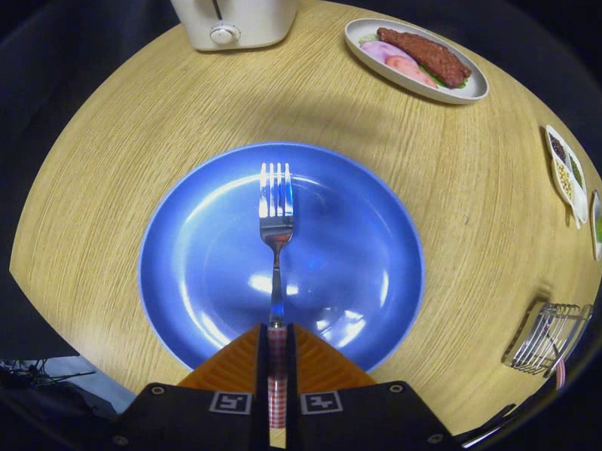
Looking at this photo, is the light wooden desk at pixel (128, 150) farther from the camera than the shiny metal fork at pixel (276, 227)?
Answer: yes
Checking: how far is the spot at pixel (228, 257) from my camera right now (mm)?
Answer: Its depth is about 174 mm.
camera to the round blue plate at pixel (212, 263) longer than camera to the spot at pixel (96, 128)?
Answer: no
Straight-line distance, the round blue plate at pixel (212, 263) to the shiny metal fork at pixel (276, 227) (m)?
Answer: I'd say 0.059 m.
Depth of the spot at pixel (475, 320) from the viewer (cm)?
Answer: The depth is 17.4 cm.
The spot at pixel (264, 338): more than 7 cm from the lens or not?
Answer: yes
